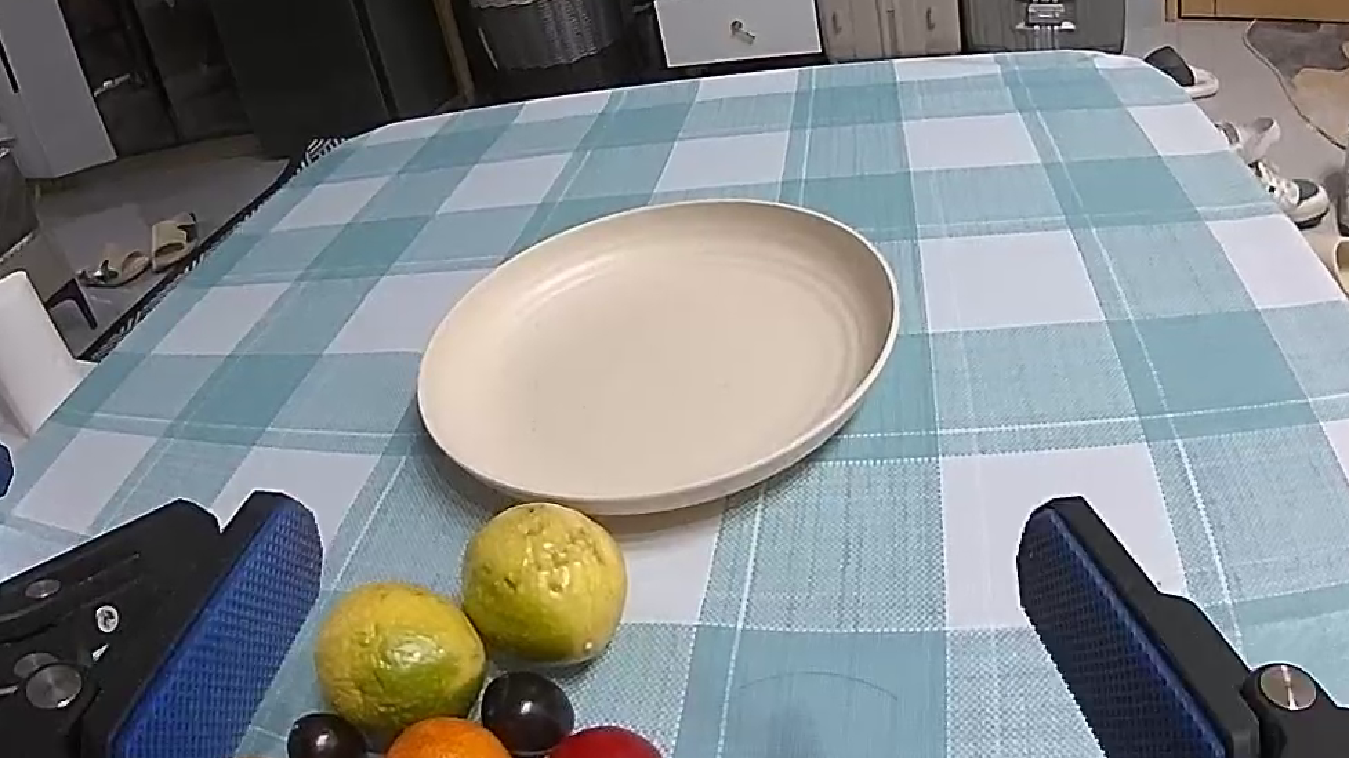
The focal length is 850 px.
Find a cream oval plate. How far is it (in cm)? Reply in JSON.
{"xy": [648, 362], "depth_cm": 35.8}
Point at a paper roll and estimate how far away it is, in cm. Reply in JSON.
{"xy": [4, 318], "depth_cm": 52.4}
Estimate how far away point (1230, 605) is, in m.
0.199
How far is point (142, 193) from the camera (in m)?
2.363
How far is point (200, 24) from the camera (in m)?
2.251
